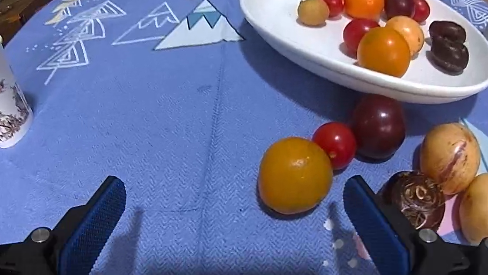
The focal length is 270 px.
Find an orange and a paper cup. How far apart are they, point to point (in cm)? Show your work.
Orange: pixel (294, 178), depth ≈ 11.1 cm
Paper cup: pixel (9, 113), depth ≈ 16.8 cm
Gap across the image ≈ 21.7 cm
Depth gap = 16.8 - 11.1 = 5.7 cm
Distance = sqrt(gap across the image^2 + depth gap^2) = sqrt(21.7^2 + 5.7^2) = 22.4 cm
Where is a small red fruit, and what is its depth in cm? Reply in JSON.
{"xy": [335, 139], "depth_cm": 13.5}
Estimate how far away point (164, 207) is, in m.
0.140
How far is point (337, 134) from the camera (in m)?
0.136
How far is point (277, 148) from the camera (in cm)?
12.3
